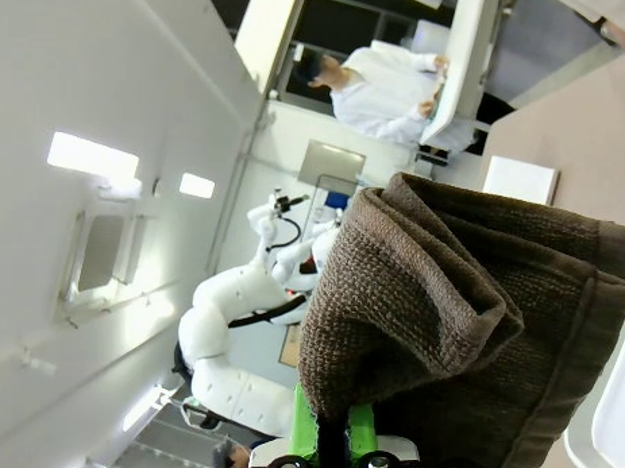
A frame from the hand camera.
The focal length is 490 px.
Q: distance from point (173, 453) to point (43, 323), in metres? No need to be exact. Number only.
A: 2.34
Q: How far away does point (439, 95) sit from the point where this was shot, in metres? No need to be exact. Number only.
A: 2.10
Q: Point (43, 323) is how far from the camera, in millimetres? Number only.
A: 2518
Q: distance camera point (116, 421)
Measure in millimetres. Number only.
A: 3868
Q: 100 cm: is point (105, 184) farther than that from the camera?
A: yes
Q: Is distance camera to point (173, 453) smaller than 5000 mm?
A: yes
